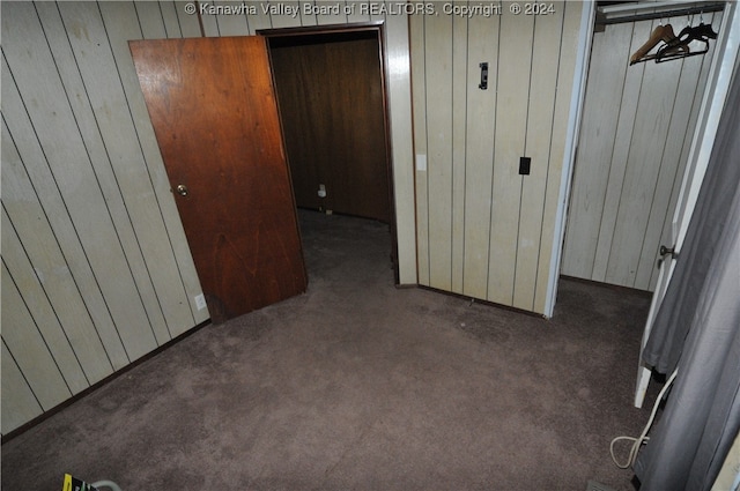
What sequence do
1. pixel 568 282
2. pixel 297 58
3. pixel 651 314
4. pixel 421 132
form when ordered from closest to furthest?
1. pixel 651 314
2. pixel 421 132
3. pixel 568 282
4. pixel 297 58

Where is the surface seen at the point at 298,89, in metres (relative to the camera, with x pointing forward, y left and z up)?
(4.65, 0.86, 1.90)

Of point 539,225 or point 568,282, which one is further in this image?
point 568,282

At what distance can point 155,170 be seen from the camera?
2.36 m

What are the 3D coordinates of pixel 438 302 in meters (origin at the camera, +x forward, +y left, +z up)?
(2.91, -0.52, -0.43)

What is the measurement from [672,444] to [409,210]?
2.00 m

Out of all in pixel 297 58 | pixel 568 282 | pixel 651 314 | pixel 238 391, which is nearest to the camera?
pixel 651 314

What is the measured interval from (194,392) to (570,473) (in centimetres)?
196

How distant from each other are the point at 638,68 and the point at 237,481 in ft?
10.3

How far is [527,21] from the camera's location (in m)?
2.05

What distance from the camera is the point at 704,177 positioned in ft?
4.63

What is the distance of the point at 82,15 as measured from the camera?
193 centimetres

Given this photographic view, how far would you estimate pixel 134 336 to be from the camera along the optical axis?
2.41m

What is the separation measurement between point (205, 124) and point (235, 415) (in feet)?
5.65

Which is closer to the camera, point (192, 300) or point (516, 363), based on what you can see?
point (516, 363)

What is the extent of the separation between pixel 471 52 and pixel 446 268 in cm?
147

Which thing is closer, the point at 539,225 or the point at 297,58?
the point at 539,225

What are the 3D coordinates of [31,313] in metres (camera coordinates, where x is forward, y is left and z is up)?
(1.96, 1.73, -0.35)

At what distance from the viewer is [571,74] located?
2027 millimetres

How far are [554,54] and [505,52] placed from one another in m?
0.26

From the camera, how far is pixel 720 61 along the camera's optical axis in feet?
4.43

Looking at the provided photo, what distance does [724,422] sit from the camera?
0.99 meters

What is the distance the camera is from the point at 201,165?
7.99 ft
